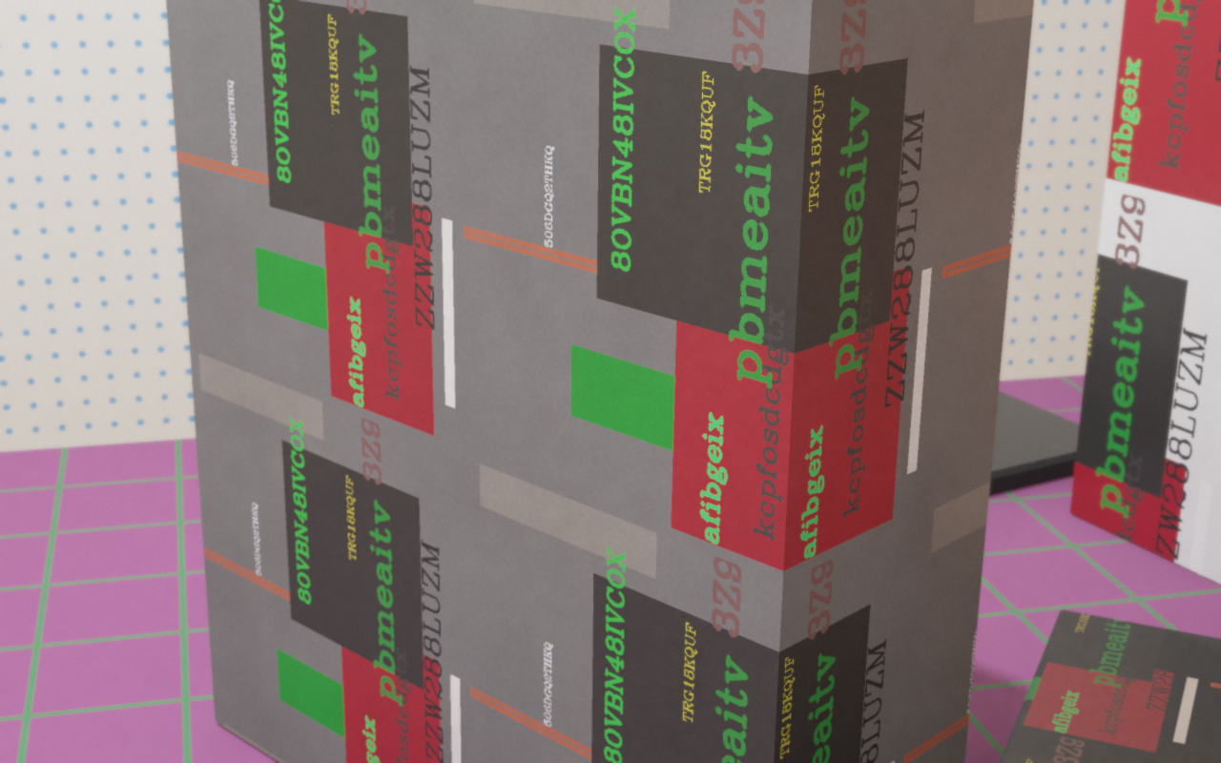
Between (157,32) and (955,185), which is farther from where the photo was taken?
(157,32)

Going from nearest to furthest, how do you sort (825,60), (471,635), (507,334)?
(825,60) < (507,334) < (471,635)

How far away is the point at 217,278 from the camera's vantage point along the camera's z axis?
37.1cm

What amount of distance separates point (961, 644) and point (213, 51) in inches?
7.52

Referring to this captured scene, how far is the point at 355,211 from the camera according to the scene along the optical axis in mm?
332

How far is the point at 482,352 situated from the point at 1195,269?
25.8 cm

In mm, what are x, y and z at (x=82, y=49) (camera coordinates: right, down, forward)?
(-262, -165, 853)

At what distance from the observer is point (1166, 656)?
37.4 cm

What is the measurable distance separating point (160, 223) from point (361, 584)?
0.573 metres

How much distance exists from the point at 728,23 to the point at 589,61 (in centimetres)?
3.0

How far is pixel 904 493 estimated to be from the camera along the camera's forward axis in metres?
0.296

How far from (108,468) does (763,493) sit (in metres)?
0.355

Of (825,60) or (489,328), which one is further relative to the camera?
(489,328)

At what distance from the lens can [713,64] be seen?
0.857 ft

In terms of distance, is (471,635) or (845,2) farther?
(471,635)

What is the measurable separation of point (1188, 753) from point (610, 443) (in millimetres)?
135

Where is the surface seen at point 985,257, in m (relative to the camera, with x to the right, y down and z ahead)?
(0.065, -0.021, 0.297)

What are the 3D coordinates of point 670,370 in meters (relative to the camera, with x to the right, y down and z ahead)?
(0.010, -0.002, 0.282)

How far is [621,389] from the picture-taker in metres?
0.291

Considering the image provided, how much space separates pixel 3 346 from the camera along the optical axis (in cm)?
88.9

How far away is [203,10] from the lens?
1.156 feet

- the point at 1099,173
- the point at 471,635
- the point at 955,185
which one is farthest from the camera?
the point at 1099,173

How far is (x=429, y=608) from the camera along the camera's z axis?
344mm
